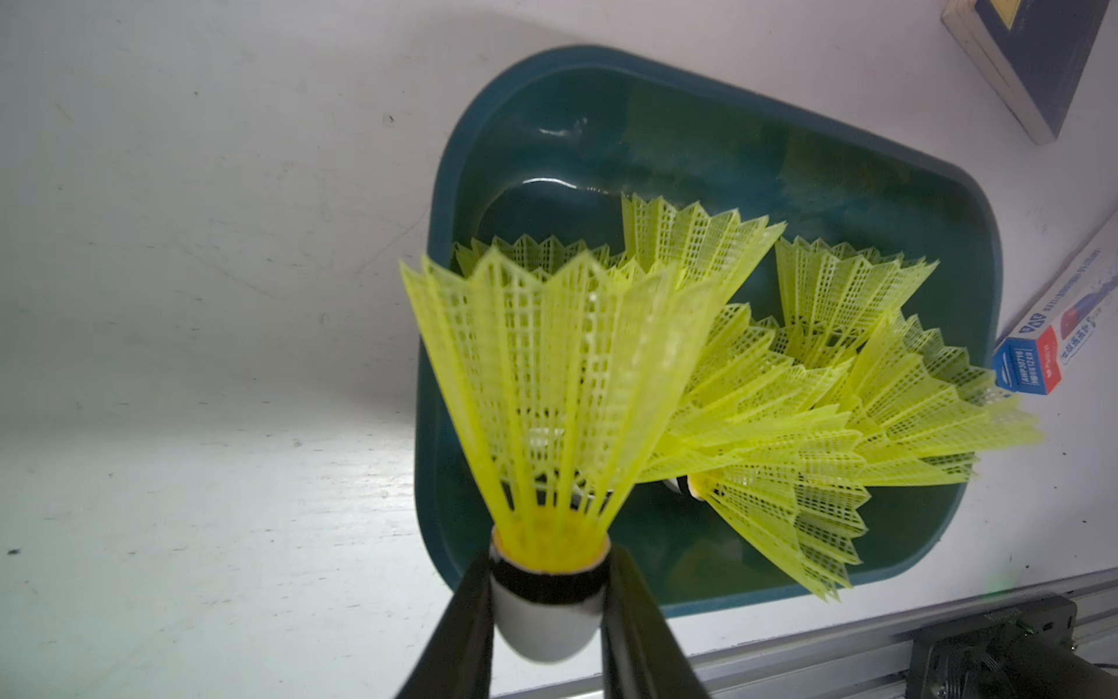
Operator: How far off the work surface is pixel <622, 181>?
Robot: 1.5 centimeters
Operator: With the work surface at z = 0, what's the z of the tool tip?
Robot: 8.7 centimeters
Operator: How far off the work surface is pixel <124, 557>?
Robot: 0.0 centimeters
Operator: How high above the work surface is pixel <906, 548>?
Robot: 6.4 centimeters
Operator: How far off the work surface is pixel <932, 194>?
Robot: 5.7 centimeters
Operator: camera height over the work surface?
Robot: 17.2 centimeters
